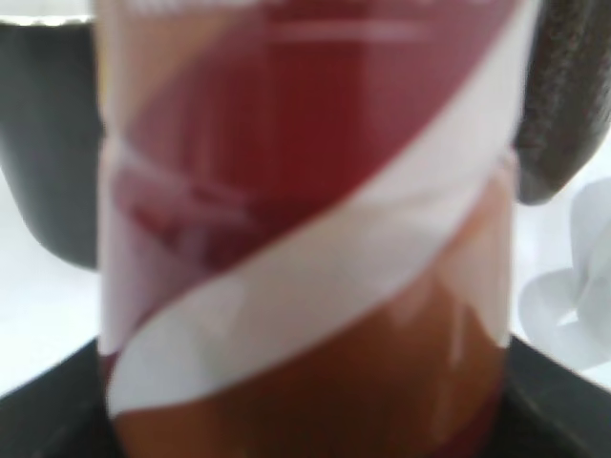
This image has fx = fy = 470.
Operator: How far away does the spot at (69, 204) sit from the point where this was shot? Tell me briefly.
Robot: 6 inches or so.
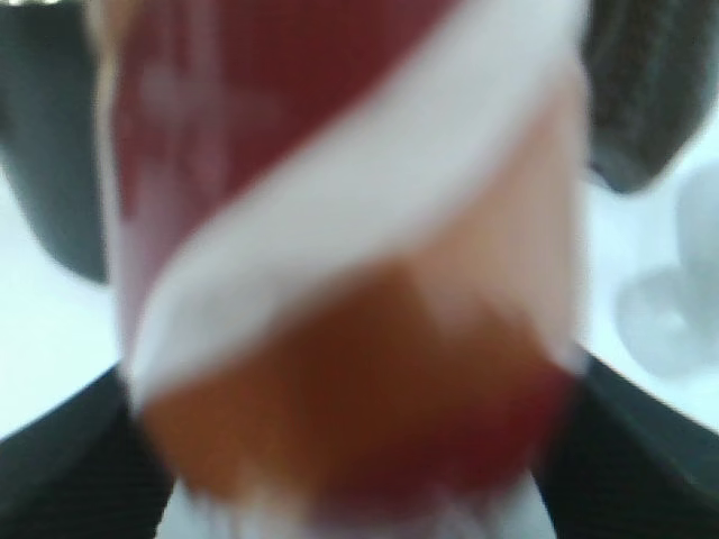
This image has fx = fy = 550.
Operator: How far away does the spot at (67, 89) sit from the point where this was shot? Tell me briefly.
Robot: 5 inches or so.
